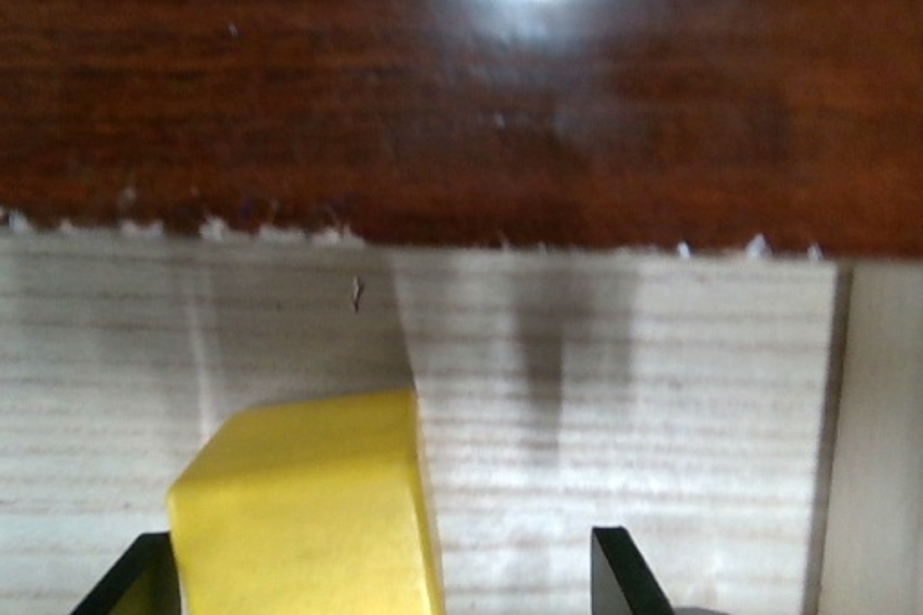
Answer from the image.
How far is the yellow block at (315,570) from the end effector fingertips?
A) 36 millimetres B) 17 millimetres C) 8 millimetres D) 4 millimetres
A
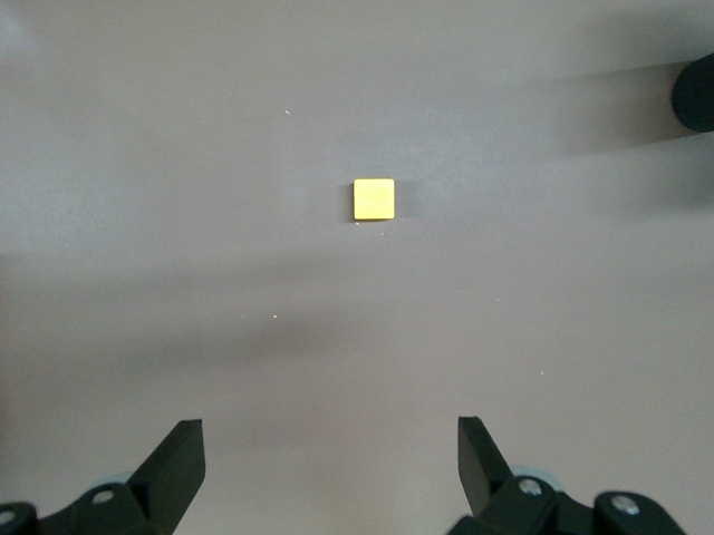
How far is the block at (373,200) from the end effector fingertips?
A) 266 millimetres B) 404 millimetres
B
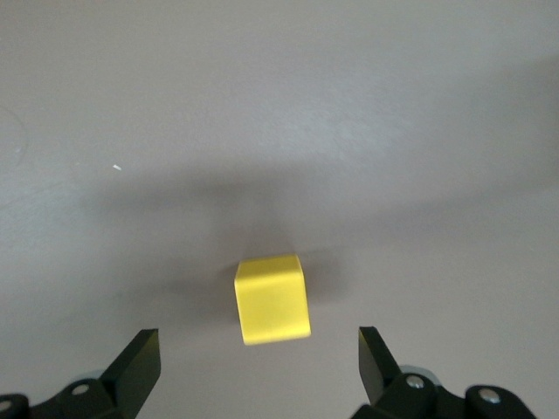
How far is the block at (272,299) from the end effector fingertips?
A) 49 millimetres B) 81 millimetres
B
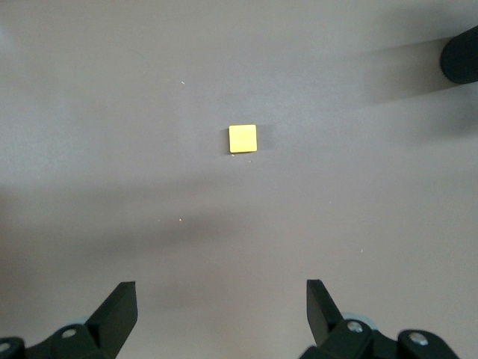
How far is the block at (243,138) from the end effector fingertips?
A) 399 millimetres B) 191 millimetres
A
